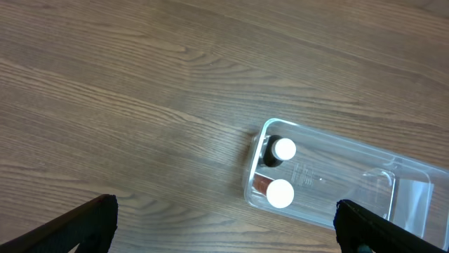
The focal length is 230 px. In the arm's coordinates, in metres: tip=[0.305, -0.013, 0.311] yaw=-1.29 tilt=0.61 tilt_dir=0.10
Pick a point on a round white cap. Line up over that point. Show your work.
Round white cap: pixel (279, 190)
Where the gripper would land: (202, 170)
Error right in the picture ≈ 0.091 m
Error up in the picture ≈ -0.016 m
Picture right, in the arm's axes = (cos(yaw), sin(yaw)) = (cos(-1.29), sin(-1.29)) = (0.277, -0.961)
Picture up, in the arm's axes = (-sin(yaw), cos(yaw)) = (0.961, 0.277)
Move = error right · picture right + error up · picture up = 0.091 · (0.277, -0.961) + (-0.016) · (0.961, 0.277) = (0.010, -0.092) m
New position = tip + move = (0.305, -0.013) + (0.010, -0.092) = (0.315, -0.105) m
Distance to move = √(0.010² + (-0.092)²) = 0.093 m
Already lined up (within 0.02 m)? 0.093 ≥ 0.02, so no
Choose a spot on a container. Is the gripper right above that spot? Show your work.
Container: pixel (339, 169)
Where the gripper would land: (202, 170)
Error right in the picture ≈ 0.263 m
Error up in the picture ≈ 0.004 m
Picture right, in the arm's axes = (cos(yaw), sin(yaw)) = (cos(-1.29), sin(-1.29)) = (0.277, -0.961)
Picture up, in the arm's axes = (-sin(yaw), cos(yaw)) = (0.961, 0.277)
Move = error right · picture right + error up · picture up = 0.263 · (0.277, -0.961) + 0.004 · (0.961, 0.277) = (0.077, -0.252) m
New position = tip + move = (0.305, -0.013) + (0.077, -0.252) = (0.382, -0.265) m
Distance to move = √(0.077² + (-0.252)²) = 0.264 m
Lined up (within 0.02 m)? 0.264 ≥ 0.02, so no
